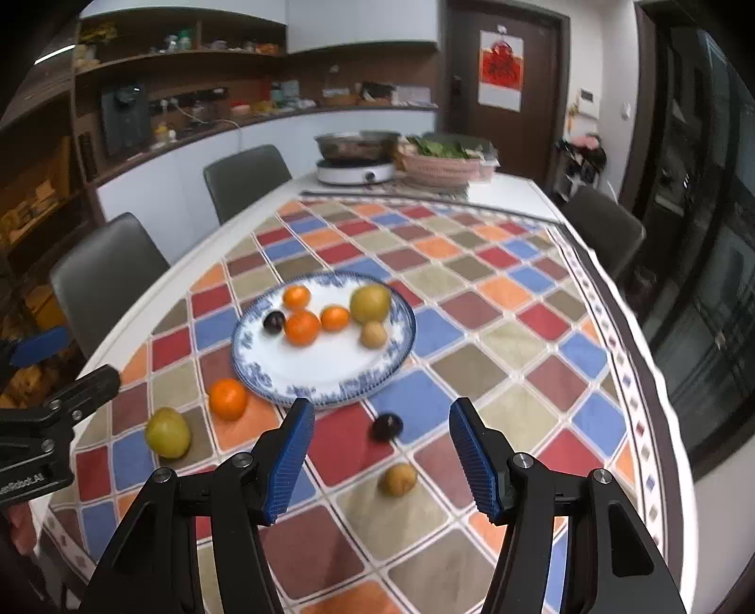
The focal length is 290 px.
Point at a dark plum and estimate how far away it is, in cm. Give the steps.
Location: (387, 426)
Opposite edges: (370, 427), (403, 427)
Apparent span = 403 - 370 = 33 px
Real span ~ 2.8 cm
Depth = focal length * real span / apparent span = 290 * 2.8 / 33 = 24.6 cm
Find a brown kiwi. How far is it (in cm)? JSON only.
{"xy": [398, 480], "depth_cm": 19.5}
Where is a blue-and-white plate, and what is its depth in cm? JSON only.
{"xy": [331, 373], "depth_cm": 29.3}
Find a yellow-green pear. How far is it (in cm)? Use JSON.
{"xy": [168, 432], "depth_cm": 19.2}
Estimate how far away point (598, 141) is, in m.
1.309
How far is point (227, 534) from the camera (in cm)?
4.5
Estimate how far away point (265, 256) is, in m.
0.482
